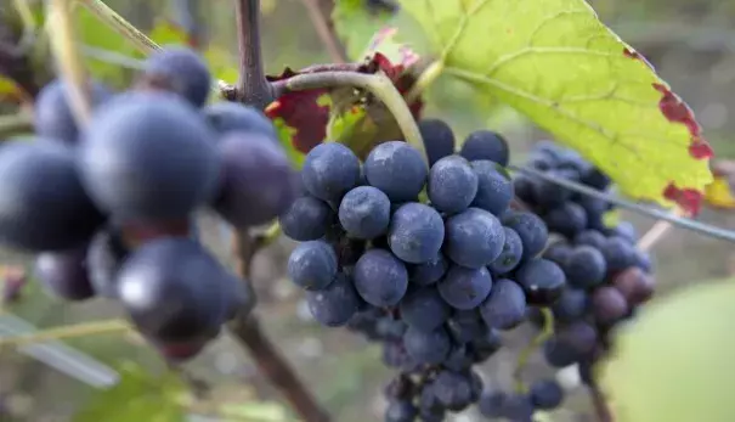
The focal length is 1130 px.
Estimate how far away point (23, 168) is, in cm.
21.6
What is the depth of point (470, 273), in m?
0.316
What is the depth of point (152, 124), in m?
0.208
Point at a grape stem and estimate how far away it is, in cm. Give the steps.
Location: (366, 84)
Edge pixels: (275, 82), (420, 133)
Apparent size = √((420 - 275)² + (133 - 82)²) = 154 px
Actual size ≈ 4.5 cm
Distance = focal length × actual size / apparent size = 1130 × 4.5 / 154 = 33.0 cm
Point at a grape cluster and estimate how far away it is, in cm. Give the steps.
Location: (584, 258)
Edge pixels: (560, 146), (587, 380)
Apparent size = √((587 - 560)² + (380 - 146)²) = 236 px
Actual size ≈ 8.1 cm
Distance = focal length × actual size / apparent size = 1130 × 8.1 / 236 = 38.8 cm
